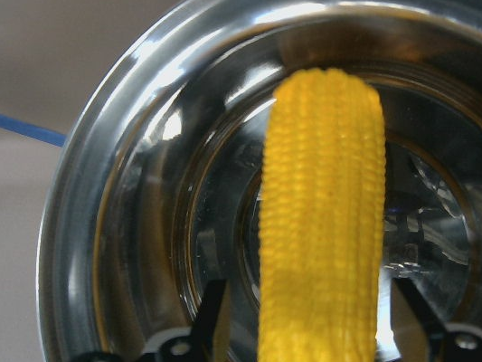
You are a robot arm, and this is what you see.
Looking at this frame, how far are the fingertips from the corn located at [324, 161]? 0.058 m
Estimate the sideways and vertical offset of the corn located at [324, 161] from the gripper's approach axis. right: 0.009 m, up: 0.050 m
